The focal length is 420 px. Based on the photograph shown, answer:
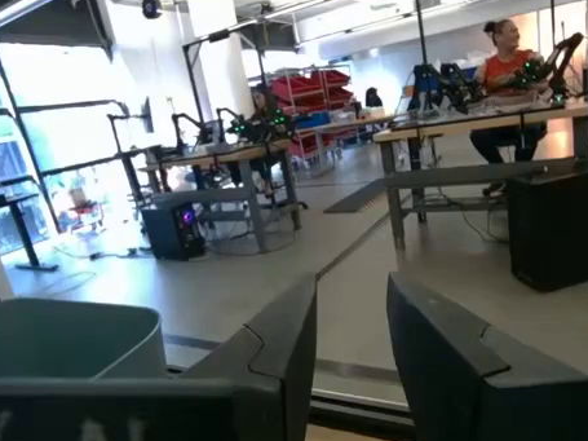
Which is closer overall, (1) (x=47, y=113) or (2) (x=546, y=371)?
(2) (x=546, y=371)

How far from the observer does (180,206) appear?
4.13 metres

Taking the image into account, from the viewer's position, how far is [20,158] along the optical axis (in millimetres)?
5255

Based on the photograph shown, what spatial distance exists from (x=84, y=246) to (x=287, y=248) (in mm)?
2952

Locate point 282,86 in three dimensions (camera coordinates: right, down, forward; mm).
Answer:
(-139, -1698, 5376)

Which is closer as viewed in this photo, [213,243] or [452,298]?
[452,298]

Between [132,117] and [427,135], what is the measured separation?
4180 millimetres

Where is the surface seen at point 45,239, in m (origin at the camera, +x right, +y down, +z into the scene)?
(-3.013, 0.238, 5.323)

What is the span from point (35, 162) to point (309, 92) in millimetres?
3447

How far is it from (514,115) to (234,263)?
7.655 ft

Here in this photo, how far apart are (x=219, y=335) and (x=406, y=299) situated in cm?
242.4

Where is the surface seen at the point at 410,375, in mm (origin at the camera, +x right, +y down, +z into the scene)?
(25, 33, 88)

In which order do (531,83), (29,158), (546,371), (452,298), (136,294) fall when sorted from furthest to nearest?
(29,158) → (136,294) → (531,83) → (452,298) → (546,371)

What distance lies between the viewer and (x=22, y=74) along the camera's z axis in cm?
525.6

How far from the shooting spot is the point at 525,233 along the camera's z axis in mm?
2020

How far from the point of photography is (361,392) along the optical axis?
5.323 ft

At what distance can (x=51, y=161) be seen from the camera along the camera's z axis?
5.41 meters

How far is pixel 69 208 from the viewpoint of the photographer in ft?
17.77

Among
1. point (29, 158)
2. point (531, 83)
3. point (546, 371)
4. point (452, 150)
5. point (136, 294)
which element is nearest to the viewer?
point (546, 371)

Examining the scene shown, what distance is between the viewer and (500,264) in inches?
95.63

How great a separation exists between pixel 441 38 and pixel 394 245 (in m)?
2.60

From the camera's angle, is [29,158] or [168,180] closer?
[168,180]

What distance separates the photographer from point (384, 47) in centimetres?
535.5
